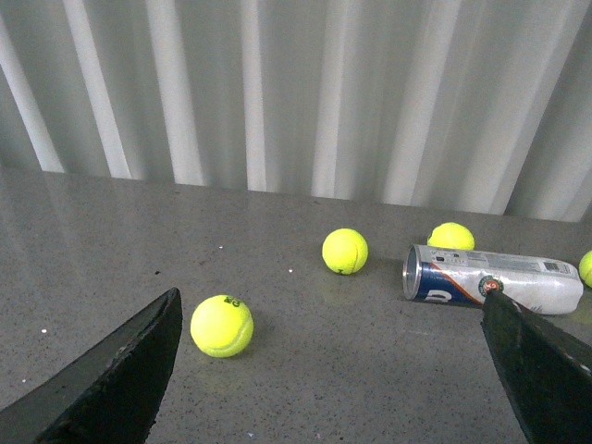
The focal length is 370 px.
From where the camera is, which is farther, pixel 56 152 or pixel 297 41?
pixel 56 152

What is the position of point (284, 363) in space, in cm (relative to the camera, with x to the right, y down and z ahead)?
(-1.2, 14.9, 40.4)

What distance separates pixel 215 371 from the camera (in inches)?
15.36

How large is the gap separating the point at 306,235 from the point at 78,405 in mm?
571

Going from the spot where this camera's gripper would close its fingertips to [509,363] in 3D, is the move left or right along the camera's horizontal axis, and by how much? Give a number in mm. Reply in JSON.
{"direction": "right", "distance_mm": 43}

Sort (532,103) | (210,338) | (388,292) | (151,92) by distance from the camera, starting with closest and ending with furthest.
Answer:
(210,338)
(388,292)
(532,103)
(151,92)

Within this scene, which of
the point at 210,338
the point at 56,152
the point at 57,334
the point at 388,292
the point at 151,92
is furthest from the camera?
the point at 56,152

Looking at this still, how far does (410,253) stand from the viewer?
523mm

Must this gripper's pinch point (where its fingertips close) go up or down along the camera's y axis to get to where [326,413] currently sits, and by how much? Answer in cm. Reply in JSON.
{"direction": "down", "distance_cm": 16.0}

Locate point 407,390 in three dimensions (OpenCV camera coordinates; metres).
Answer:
(0.117, 0.171, 0.384)

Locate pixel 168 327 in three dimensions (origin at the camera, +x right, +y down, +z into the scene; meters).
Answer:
(-0.031, 0.025, 0.090)

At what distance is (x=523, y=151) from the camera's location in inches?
25.93

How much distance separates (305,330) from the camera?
44.7cm

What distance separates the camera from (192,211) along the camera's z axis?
2.225ft

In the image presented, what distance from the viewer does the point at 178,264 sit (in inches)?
21.31

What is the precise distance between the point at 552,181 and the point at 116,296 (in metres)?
0.772

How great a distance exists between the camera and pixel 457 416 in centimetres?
36.2

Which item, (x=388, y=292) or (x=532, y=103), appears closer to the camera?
(x=388, y=292)

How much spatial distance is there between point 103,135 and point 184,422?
1.964 ft

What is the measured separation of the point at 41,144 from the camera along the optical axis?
0.758 metres

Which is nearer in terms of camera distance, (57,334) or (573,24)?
(57,334)

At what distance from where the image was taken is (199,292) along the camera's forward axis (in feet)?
1.611

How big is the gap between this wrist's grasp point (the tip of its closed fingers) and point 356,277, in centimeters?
44.7

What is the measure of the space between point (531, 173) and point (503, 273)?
1.122ft

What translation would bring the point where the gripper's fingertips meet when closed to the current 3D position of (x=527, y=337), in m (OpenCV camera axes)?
(0.043, 0.003, -0.020)

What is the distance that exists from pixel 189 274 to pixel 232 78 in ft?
1.181

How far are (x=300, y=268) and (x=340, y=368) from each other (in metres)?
0.179
